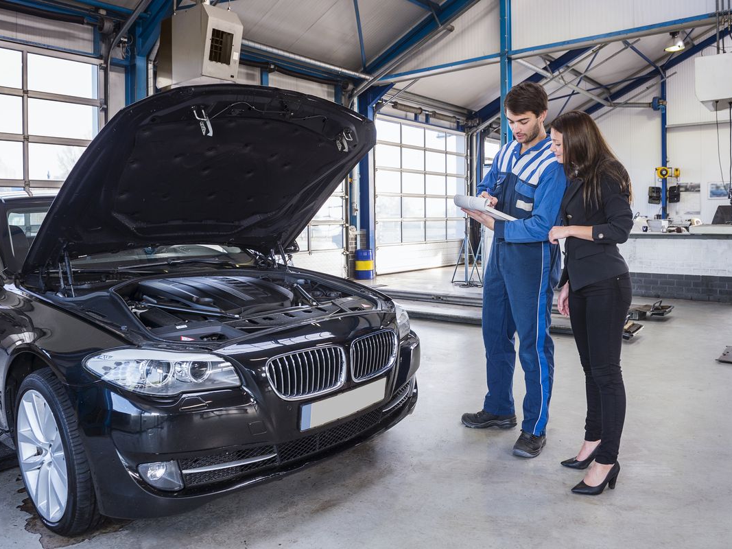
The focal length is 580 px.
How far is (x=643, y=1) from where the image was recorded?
7.03 m

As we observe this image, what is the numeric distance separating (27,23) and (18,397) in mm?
6255

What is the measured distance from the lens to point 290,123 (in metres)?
2.26

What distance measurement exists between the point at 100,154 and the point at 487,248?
22.9 feet

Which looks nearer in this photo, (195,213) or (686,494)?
(686,494)

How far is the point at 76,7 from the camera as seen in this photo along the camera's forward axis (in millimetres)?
6785

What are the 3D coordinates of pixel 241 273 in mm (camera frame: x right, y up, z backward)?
(-518, 4, -2385)

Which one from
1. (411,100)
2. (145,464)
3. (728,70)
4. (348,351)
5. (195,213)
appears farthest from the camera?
(411,100)

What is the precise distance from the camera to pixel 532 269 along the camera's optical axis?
239 centimetres

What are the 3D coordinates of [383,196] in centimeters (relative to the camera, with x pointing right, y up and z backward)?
(34, 157, -1162)

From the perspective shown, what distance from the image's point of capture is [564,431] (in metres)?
2.73

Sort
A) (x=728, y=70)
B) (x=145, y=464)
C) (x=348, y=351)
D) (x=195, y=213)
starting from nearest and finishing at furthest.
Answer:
(x=145, y=464)
(x=348, y=351)
(x=195, y=213)
(x=728, y=70)

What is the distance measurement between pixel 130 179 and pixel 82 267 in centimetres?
44

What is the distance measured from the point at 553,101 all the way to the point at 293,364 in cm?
1370

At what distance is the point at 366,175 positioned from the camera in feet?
35.9

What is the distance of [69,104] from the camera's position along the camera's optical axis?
23.0ft

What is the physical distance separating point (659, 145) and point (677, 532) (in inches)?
576

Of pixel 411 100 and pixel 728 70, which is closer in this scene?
pixel 728 70

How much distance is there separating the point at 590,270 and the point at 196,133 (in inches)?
58.3

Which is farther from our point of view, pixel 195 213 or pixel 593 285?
pixel 195 213

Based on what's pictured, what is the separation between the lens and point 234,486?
1641mm

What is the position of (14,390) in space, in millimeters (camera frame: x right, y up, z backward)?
(-1233, -405, -2005)

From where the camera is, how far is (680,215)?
1409cm
